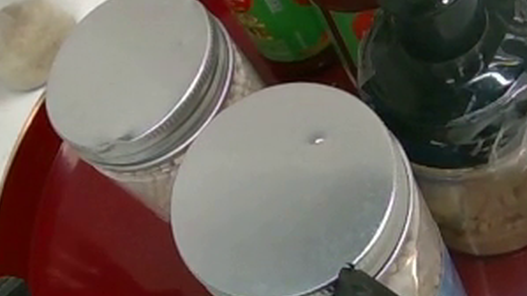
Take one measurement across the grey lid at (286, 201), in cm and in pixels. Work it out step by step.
Physical span ≈ 5.5 cm
Opposite edges: (189, 268), (388, 132)
Apparent span = √((388 - 189)² + (268 - 132)²) = 241 px
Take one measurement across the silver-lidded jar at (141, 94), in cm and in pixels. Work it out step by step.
Physical span ≈ 5.4 cm
Opposite edges: (91, 163), (204, 10)
Apparent span = √((204 - 91)² + (163 - 10)²) = 190 px
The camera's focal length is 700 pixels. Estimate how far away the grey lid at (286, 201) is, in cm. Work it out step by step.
Distance = focal length · physical span / apparent span = 700 · 5.5 / 241 = 16.0 cm
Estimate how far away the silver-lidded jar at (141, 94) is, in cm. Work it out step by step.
Distance = focal length · physical span / apparent span = 700 · 5.4 / 190 = 19.9 cm
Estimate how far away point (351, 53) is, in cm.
28.2
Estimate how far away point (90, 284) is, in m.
0.367
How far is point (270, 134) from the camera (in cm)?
17.0
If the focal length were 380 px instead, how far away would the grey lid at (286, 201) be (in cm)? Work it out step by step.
Distance = focal length · physical span / apparent span = 380 · 5.5 / 241 = 8.7 cm
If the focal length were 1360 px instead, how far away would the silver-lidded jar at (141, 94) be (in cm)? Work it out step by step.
Distance = focal length · physical span / apparent span = 1360 · 5.4 / 190 = 38.7 cm
